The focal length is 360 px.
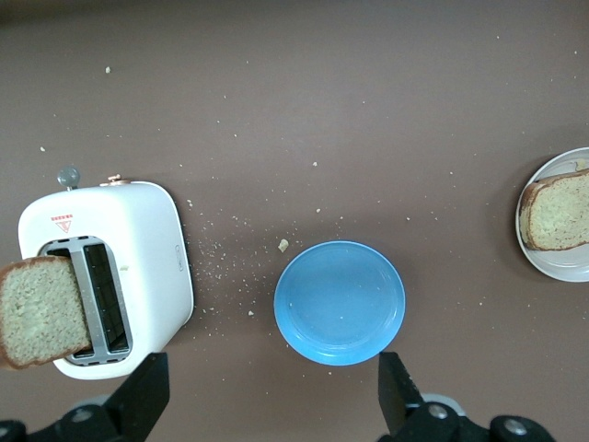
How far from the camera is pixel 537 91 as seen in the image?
0.51m

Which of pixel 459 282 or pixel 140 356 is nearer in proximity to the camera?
pixel 140 356

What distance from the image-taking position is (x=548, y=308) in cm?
56.0

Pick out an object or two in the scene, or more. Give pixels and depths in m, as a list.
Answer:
- slice (41,309): 0.358 m

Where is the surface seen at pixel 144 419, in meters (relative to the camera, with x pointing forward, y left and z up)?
(0.127, 0.055, -0.070)

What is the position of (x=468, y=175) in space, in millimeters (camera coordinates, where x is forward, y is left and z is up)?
(530, -256, 74)

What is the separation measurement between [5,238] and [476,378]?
786mm

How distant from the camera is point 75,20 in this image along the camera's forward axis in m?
0.51

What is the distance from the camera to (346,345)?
0.57 meters

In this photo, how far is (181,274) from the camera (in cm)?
51.5

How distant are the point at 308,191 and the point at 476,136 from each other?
10.21 inches

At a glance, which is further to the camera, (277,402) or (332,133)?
(277,402)

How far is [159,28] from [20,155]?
0.28 m

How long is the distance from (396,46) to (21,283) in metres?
0.54

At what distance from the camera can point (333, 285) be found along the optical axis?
55.2 centimetres

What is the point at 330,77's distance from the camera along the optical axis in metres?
0.51

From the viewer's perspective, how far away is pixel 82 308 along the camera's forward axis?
0.41 metres

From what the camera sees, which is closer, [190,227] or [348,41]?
[348,41]
